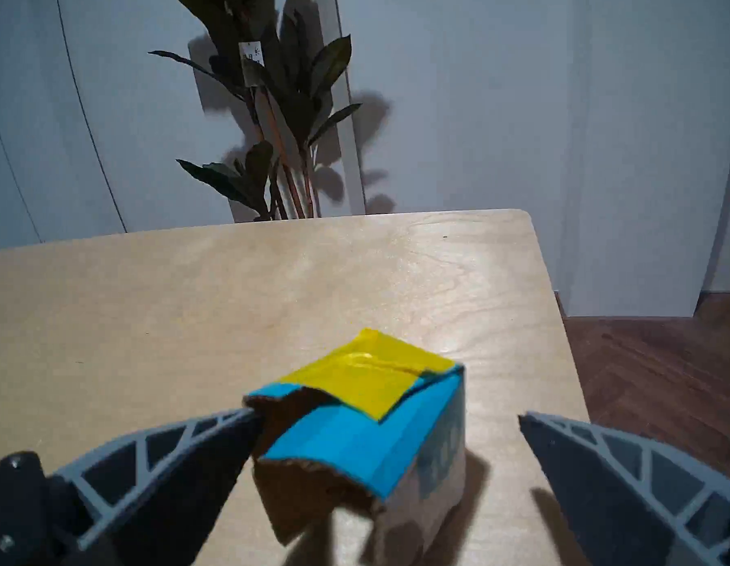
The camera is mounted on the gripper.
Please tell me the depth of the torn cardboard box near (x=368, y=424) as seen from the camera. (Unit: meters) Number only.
0.10
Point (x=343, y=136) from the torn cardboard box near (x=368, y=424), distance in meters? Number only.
1.43
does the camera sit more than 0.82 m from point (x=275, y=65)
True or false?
True
